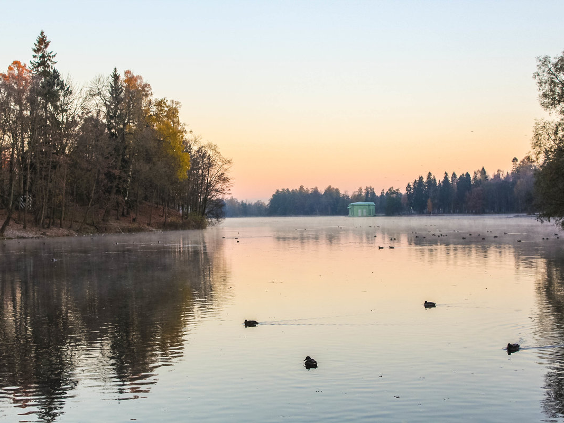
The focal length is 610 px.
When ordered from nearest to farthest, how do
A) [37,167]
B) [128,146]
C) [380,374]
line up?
[380,374]
[37,167]
[128,146]

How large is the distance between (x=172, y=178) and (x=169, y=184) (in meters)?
0.99

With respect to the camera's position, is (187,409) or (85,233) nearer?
(187,409)

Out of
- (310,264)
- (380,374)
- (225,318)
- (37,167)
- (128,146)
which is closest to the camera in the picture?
(380,374)

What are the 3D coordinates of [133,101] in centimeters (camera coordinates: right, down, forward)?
(-1845, -1368, 7542)

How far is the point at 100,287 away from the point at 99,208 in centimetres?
5931

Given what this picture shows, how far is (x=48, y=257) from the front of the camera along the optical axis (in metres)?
36.0

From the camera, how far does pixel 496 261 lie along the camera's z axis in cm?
3103

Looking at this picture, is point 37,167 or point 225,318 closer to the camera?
point 225,318

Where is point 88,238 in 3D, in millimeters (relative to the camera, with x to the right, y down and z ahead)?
(-19873, 2736, 62142)

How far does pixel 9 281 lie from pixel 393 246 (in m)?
28.4

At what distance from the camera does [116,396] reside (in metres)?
9.09

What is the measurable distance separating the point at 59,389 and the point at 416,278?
17070mm

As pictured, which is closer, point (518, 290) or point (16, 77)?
point (518, 290)

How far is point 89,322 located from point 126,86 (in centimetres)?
6715

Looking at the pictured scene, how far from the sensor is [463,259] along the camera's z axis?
32.6 m

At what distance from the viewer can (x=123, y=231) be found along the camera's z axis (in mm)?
74338

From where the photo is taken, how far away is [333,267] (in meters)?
28.9

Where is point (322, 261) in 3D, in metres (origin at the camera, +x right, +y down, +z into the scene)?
(2.13, 2.68, 32.41)

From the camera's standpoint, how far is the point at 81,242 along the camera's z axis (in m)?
52.8

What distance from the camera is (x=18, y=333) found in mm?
13669

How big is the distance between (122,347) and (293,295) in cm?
835

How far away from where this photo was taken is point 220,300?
61.5 ft
